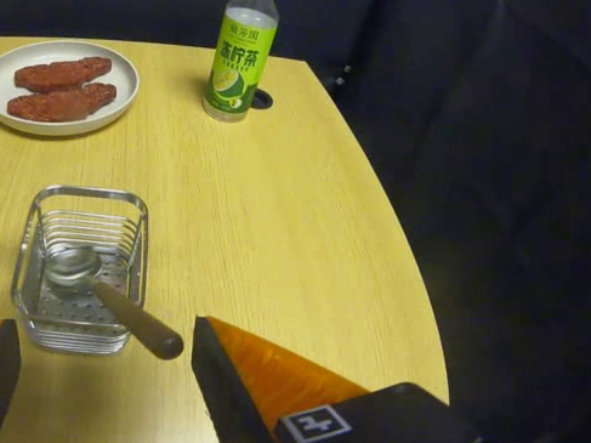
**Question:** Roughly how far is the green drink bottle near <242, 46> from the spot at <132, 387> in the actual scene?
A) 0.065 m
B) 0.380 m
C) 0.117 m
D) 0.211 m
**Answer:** B

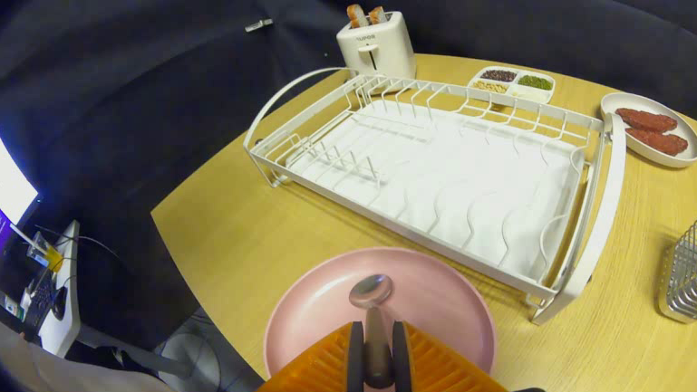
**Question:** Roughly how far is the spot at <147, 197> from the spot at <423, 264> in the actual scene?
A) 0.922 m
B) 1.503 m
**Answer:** A

